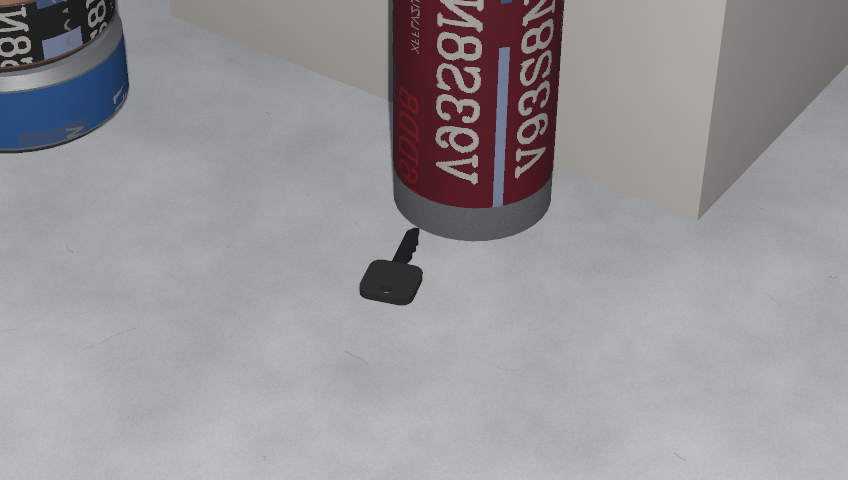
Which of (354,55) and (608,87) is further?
(354,55)

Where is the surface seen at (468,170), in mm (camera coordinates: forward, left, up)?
(607, -16, 25)

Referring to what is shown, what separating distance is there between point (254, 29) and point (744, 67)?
218mm

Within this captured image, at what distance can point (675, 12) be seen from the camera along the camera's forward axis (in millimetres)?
596

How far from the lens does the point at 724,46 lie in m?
0.595

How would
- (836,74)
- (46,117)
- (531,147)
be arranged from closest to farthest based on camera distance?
1. (531,147)
2. (46,117)
3. (836,74)

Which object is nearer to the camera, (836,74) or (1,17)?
(1,17)

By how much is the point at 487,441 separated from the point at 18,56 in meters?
0.239

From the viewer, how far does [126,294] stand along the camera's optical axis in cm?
60.0

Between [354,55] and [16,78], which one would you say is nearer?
[16,78]

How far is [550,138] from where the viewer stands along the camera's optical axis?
0.620m

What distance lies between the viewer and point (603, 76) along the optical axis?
0.629m

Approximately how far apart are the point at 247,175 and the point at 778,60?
0.207m

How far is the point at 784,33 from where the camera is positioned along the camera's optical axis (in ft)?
2.112

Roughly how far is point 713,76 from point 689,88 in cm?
1.2

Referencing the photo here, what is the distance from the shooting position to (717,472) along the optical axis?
53.3cm

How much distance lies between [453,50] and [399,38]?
25mm

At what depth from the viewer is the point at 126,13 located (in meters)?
0.756

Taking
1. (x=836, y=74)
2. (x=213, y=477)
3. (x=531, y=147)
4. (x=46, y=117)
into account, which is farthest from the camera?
(x=836, y=74)

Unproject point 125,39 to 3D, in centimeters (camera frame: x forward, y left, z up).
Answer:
(73.8, 12.9, 8.6)

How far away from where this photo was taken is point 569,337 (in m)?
0.584

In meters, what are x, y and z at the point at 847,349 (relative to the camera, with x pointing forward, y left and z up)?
(0.580, -0.144, -0.037)

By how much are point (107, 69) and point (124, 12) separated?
93 millimetres
